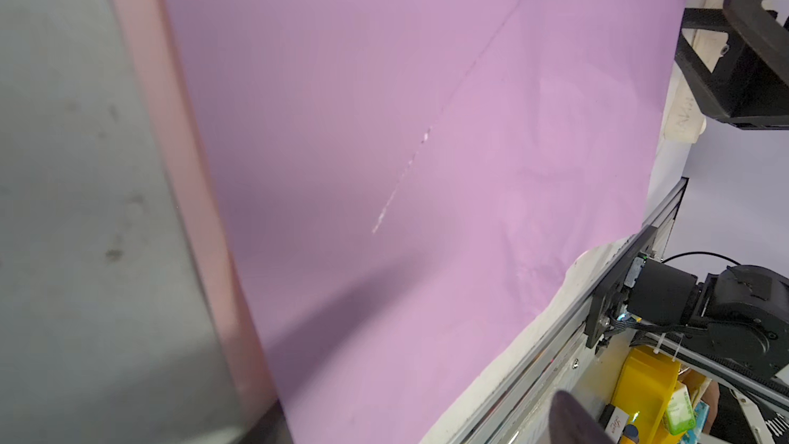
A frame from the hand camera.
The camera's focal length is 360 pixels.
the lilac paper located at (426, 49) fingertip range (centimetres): 8.7
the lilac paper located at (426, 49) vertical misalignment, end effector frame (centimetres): up by 8.1
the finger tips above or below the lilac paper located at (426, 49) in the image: below
